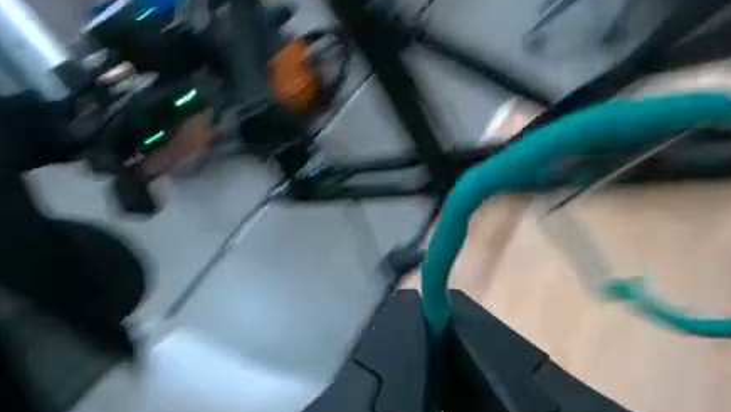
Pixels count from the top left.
distance from camera to point (214, 175):
3526 mm
camera-to-point (226, 258) distance:
2625 mm
camera proximity point (350, 175) vs point (642, 362):
point (642, 362)
sensor-to-point (313, 263) distance:
2210 mm
point (681, 396) depth (from camera):
341 mm
lens-to-point (89, 263) distance:
794 mm
Euclidean distance point (642, 362) to point (89, 263):
733 mm
